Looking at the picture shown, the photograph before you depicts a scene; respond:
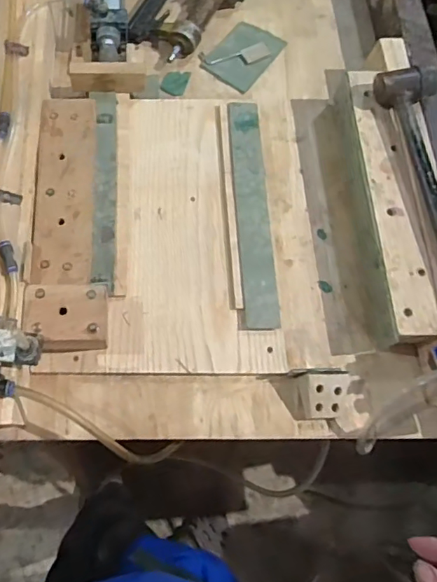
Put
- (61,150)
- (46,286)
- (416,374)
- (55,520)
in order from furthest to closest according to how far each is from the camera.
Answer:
1. (55,520)
2. (416,374)
3. (61,150)
4. (46,286)

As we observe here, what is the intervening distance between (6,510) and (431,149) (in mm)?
1290

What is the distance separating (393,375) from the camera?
731 mm

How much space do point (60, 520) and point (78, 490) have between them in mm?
82

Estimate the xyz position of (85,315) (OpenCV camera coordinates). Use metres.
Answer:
(-0.163, 0.028, 0.600)

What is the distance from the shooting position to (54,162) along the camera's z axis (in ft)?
2.156

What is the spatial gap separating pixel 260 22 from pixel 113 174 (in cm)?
40.9

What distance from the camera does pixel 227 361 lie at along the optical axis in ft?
2.236

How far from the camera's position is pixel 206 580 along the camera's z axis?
1.770 feet

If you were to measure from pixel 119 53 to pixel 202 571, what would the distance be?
28.13 inches

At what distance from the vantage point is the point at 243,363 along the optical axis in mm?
687

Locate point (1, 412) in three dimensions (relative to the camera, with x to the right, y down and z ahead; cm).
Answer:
(-24.6, 13.6, 55.8)

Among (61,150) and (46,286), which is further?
(61,150)

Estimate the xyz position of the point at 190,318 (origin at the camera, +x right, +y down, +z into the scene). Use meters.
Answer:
(-0.042, 0.033, 0.689)

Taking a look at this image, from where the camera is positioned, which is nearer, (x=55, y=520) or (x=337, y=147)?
(x=337, y=147)

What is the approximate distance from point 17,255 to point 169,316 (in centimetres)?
21.6

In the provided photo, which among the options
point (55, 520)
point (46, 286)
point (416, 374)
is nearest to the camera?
point (46, 286)

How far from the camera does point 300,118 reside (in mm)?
818

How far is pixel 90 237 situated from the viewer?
637mm

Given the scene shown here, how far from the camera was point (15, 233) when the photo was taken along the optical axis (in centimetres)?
60.6

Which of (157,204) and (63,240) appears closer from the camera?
(63,240)

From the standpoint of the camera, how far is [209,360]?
2.227 ft

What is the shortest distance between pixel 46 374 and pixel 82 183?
0.840ft
